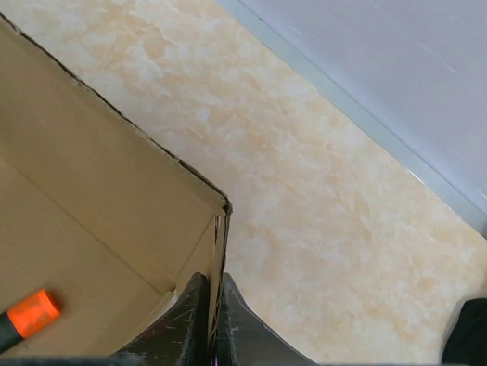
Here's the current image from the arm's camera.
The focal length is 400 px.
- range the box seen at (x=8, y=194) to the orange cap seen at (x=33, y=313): 11.2 cm
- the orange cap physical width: 3.6 cm
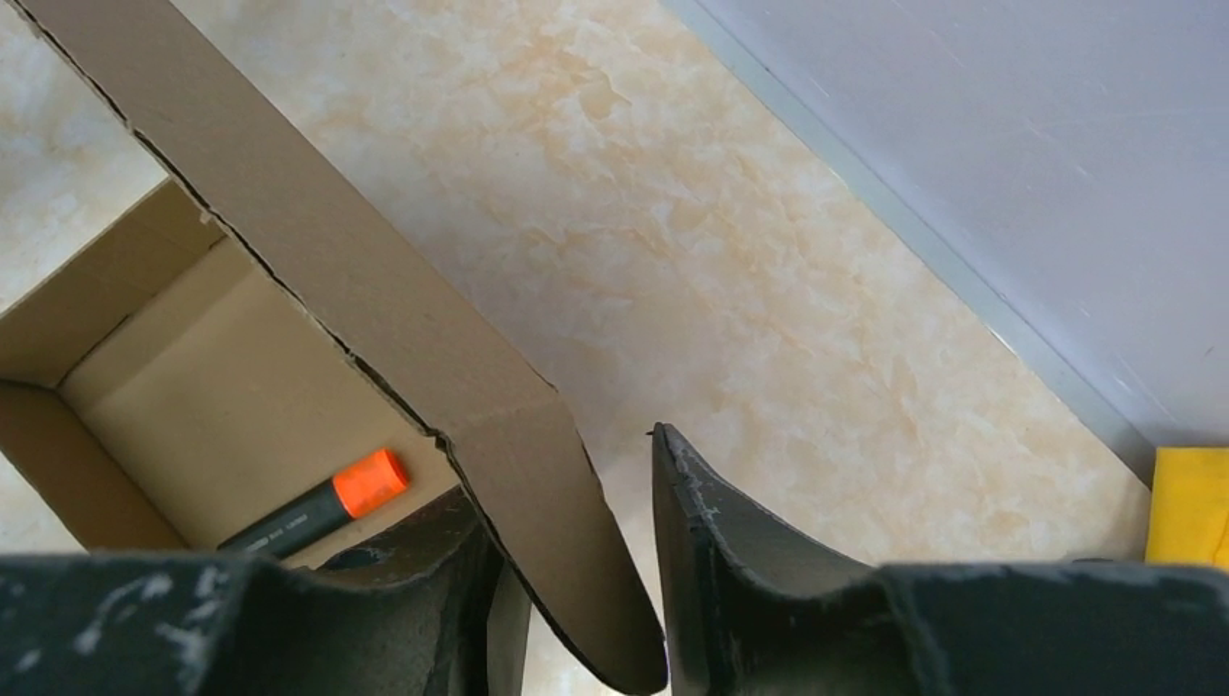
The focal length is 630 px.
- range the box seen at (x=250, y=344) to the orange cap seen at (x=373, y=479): 11.9 cm
